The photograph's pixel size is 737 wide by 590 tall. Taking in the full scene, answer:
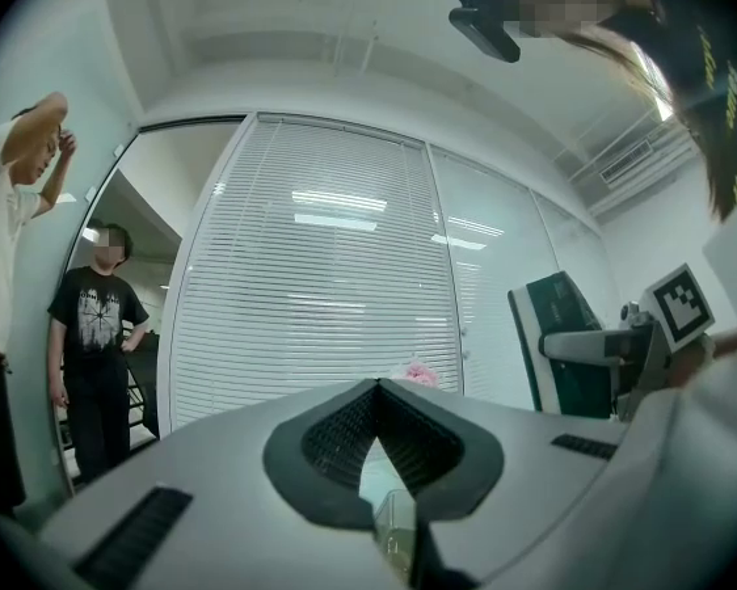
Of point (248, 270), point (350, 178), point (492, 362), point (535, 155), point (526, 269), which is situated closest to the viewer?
point (248, 270)

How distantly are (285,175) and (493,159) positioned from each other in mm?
1639

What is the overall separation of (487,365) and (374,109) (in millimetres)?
1697

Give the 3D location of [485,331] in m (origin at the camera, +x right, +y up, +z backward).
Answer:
(0.533, -0.170, -0.813)

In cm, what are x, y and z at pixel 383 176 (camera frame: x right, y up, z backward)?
(7.5, 62.1, -92.9)

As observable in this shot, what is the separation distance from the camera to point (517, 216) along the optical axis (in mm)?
1146

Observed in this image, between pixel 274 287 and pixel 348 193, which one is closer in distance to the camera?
pixel 274 287

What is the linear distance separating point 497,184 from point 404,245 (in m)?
1.089

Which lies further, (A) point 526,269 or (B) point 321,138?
(A) point 526,269

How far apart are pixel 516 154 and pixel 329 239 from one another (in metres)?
2.247

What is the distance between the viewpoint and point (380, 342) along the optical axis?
704 millimetres

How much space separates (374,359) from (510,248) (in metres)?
1.043

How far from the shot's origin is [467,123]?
1.357m

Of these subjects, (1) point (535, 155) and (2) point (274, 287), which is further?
(1) point (535, 155)

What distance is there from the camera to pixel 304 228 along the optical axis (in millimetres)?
750

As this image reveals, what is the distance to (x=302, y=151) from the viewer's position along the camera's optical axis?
2.794ft

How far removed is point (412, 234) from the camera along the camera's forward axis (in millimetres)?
868

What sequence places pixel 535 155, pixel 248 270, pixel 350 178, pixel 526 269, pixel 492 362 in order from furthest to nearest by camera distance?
pixel 535 155 → pixel 526 269 → pixel 350 178 → pixel 492 362 → pixel 248 270

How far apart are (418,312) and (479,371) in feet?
1.240

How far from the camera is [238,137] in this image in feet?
2.422

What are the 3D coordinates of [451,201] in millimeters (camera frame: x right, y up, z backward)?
(467, 527, -987)

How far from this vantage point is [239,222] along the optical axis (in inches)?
26.98

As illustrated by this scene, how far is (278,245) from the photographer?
2.315 feet
